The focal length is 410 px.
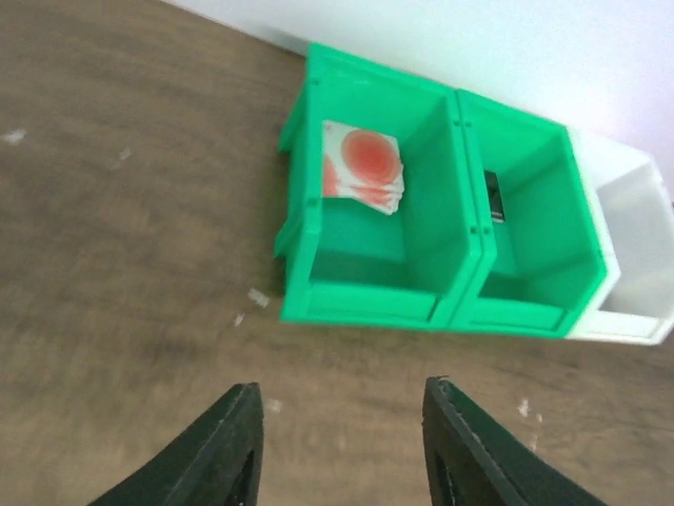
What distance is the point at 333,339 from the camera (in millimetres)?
293

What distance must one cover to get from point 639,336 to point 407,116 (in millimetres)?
291

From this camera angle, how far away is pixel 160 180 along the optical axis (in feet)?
0.932

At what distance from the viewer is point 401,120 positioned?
34.6cm

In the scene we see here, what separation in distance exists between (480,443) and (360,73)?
0.291 m

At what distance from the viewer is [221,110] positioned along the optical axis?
32.4 centimetres

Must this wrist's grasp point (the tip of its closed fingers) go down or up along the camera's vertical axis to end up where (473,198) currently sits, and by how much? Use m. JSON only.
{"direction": "up", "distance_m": 0.075}

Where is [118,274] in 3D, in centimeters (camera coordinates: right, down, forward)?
(-13.7, 1.1, 25.2)

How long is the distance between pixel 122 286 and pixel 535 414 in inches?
12.91

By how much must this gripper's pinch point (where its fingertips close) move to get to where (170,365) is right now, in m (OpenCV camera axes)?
(-0.103, 0.030, 0.151)

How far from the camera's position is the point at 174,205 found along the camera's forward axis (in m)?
0.282

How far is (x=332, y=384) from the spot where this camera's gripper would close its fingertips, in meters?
0.193

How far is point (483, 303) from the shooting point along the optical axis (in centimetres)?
29.8

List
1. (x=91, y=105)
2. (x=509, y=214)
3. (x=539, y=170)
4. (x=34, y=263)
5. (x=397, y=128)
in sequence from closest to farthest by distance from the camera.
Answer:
(x=34, y=263)
(x=91, y=105)
(x=397, y=128)
(x=539, y=170)
(x=509, y=214)

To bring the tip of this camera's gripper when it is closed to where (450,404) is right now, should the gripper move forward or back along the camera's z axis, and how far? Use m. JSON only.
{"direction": "back", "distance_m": 0.018}

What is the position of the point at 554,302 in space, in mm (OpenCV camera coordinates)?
(178, 38, 343)

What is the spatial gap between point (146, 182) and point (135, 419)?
151 millimetres

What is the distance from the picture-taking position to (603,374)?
38.7cm

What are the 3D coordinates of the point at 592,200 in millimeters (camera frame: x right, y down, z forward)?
(209, -47, 341)

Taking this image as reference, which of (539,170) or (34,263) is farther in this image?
(539,170)

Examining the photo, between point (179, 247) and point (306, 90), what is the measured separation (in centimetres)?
13.4

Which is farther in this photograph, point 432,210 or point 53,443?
point 432,210

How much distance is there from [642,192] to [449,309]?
27.7 centimetres

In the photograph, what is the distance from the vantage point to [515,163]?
1.317ft

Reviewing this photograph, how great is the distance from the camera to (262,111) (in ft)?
1.114

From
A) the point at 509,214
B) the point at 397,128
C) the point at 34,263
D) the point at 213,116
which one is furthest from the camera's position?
the point at 509,214

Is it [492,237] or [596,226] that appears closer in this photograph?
[492,237]
